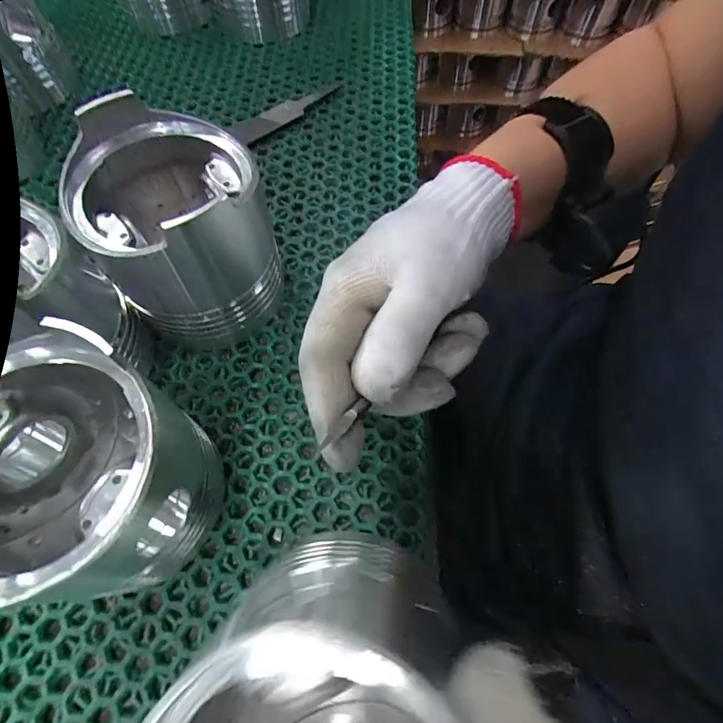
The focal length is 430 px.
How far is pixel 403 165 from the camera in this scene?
0.31 meters

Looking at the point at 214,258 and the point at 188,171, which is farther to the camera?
the point at 188,171

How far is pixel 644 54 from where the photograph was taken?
239mm

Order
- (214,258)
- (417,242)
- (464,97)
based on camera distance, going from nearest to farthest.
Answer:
(417,242) → (214,258) → (464,97)

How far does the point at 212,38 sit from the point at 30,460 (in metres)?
0.37

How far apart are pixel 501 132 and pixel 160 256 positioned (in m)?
0.20

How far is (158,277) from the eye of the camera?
0.20 metres

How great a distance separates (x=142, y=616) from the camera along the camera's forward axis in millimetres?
188

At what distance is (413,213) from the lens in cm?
18.6

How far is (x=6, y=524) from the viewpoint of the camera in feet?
0.54

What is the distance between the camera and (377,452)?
0.22 metres

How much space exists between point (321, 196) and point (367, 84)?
0.406 feet

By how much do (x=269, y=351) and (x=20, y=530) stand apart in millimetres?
133

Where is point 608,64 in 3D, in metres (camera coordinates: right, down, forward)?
(0.140, -0.168, 0.242)

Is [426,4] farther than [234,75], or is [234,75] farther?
[426,4]

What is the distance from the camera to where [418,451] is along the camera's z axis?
0.720 feet

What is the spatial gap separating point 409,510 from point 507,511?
0.18 meters

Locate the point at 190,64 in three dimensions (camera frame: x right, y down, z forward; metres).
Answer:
(-0.139, -0.242, 0.348)

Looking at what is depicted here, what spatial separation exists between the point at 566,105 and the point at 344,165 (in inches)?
5.70

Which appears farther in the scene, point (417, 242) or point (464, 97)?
point (464, 97)

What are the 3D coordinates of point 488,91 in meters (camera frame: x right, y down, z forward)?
(0.245, -0.522, 0.824)

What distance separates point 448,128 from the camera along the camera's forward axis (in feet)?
2.96

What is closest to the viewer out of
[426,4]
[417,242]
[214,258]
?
[417,242]
